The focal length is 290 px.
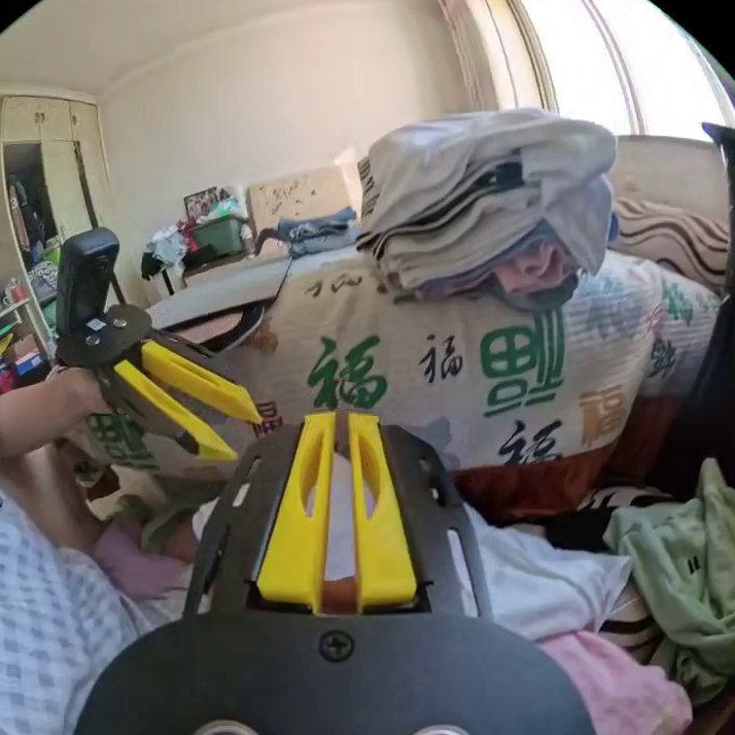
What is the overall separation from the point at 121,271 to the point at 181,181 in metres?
1.15

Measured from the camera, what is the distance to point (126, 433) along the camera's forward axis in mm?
431

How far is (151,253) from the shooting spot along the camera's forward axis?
2115 millimetres

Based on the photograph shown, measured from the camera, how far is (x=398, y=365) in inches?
17.24

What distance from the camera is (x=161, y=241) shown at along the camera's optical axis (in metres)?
2.11

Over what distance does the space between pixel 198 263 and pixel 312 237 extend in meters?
1.87

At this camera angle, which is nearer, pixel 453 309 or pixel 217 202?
pixel 453 309

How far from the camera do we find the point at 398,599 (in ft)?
0.17

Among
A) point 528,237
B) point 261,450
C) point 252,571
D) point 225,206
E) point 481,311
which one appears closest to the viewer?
point 252,571

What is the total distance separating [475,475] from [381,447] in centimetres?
52.2

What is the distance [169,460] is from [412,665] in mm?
611

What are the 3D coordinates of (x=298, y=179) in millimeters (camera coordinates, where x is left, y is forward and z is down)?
(620, 2494, -1844)

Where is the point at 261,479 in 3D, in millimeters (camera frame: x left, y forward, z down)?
(32, 79, 33)

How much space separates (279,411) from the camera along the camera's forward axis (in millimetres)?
455

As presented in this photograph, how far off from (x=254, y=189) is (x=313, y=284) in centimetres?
272.0

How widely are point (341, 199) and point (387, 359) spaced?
2.67 m

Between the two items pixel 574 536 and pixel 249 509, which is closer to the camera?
pixel 249 509

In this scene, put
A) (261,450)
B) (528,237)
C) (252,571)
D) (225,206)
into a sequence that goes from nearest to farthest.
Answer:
(252,571) < (261,450) < (528,237) < (225,206)

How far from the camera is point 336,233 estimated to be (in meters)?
1.10

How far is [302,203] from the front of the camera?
255.0 centimetres

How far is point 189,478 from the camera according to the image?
0.50 metres

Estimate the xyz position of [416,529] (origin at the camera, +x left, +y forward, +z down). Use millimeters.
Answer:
(-13, 67, 41)

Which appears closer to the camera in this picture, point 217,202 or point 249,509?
point 249,509
